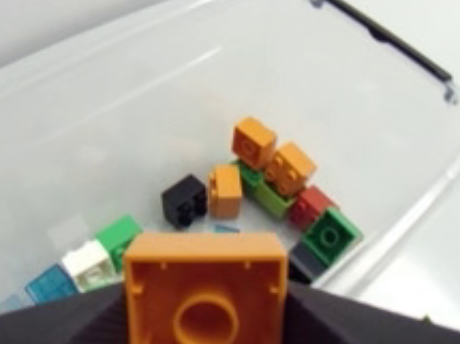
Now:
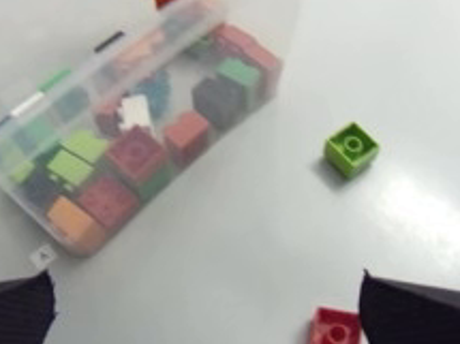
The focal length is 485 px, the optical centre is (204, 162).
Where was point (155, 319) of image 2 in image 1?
out of view
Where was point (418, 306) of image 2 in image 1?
on the gripper
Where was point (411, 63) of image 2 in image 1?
out of view
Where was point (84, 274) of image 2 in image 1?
out of view
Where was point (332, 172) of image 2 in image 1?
out of view
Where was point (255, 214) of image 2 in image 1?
out of view
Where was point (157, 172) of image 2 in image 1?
out of view
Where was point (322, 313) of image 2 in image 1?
out of view
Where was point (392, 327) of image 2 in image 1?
on the gripper
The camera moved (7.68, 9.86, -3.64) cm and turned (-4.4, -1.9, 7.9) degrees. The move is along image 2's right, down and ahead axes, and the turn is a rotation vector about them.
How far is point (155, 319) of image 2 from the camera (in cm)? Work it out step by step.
Match in image 1: out of view, so can't triangulate
Estimated depth ~ 31.8 cm
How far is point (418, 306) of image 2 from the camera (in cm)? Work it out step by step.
Match in image 1: it moves with the camera, so can't triangulate
Estimated depth ~ 8.6 cm
